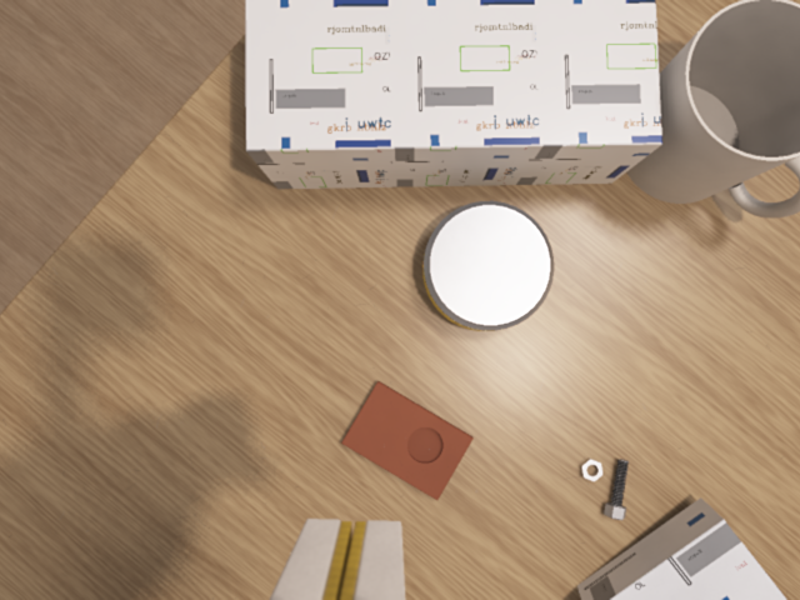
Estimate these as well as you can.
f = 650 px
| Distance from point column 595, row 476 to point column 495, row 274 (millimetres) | 154 |
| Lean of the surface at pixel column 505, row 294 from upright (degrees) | 90 |
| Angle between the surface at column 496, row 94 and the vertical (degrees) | 90 |
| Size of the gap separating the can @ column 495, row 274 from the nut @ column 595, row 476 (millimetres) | 105 |
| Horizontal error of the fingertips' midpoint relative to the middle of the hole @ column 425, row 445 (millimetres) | 33 |
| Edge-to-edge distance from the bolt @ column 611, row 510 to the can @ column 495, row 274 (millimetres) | 114 |
